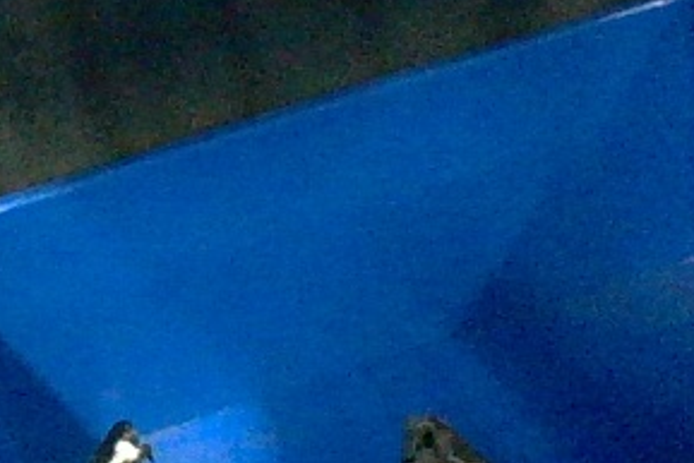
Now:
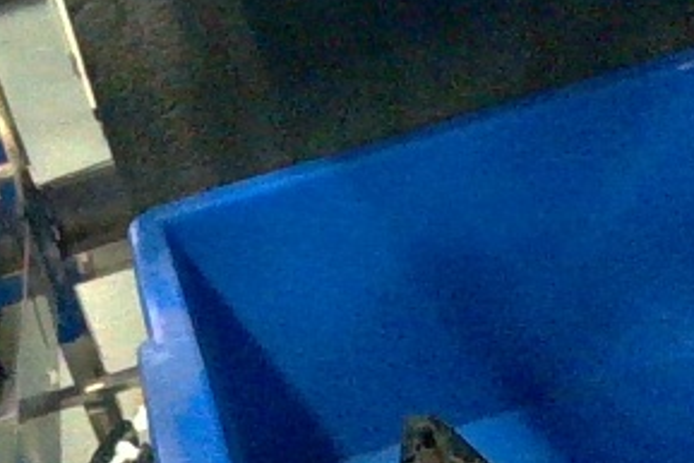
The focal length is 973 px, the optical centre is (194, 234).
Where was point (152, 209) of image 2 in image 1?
out of view
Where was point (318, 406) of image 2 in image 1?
[73, 401]
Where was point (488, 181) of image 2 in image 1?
[202, 198]
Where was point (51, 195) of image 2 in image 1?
out of view
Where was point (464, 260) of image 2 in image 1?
[190, 268]
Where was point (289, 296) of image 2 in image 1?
[33, 303]
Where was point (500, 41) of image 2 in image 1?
[207, 76]
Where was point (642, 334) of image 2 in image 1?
[366, 330]
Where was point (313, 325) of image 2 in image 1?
[58, 328]
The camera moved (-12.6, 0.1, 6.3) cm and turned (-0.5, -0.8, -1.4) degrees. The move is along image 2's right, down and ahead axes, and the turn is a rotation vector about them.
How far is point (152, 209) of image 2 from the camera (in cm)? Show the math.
Match in image 1: out of view, so can't triangulate
Depth by eye ≈ 44.9 cm
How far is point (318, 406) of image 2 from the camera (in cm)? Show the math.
Match in image 1: (73, 401)
Lens distortion: small
Corrected for the turn = (73, 401) rotated by (0.5, 0.8, 1.4) degrees = (83, 389)
Disparity in x = 83 - 318 = -235 px
Pixels from centre = 83 - 194 = -111 px
Depth = (focal length × move right - pixels from centre × move ahead) / disparity = (973 × (-12.6) - (-111) × 6.3) / (-235) = (-12259.8 - (-699.3)) / (-235) = -11560.5 / (-235) = 49.2 cm
